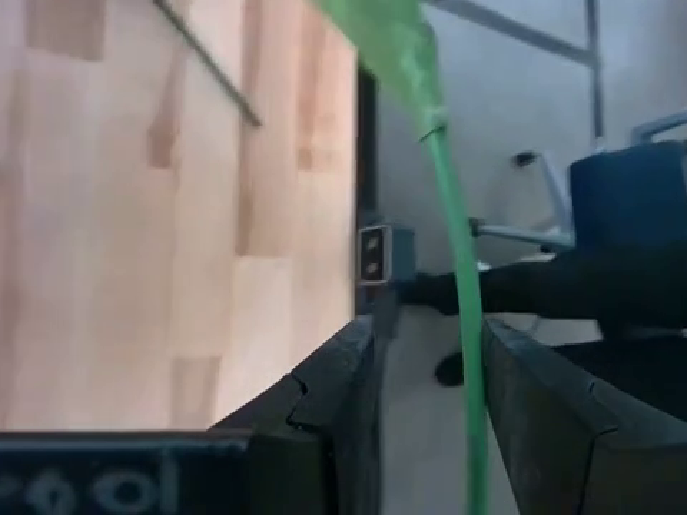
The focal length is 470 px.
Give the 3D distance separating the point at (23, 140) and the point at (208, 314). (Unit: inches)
approx. 5.9 in

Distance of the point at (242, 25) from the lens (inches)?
approx. 14.0 in

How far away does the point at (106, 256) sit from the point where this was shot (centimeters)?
approx. 30.8 cm

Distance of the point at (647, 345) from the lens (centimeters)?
approx. 81.6 cm

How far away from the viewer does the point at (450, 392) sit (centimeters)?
approx. 139.6 cm

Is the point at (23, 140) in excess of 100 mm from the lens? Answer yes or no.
yes

